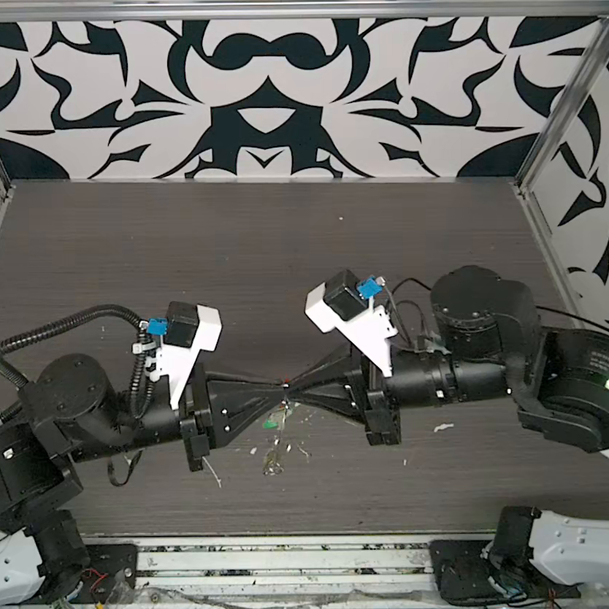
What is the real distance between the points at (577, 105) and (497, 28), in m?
0.247
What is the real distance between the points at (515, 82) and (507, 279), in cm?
83.4
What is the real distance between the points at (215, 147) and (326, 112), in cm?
25.6
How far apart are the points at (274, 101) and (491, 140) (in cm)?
48.4
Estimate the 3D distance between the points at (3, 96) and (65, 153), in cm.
17.6
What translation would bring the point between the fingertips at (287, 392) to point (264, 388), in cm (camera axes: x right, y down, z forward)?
-2.2, -0.6, -0.7
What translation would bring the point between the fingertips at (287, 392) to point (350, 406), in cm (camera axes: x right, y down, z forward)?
5.6, 0.5, -2.8
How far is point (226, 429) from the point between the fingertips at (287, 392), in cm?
6.7
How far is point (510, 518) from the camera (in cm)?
68.2
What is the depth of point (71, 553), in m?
0.653
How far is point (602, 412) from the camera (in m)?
0.393
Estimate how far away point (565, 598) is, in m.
0.729
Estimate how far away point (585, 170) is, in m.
1.073
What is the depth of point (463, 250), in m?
1.128
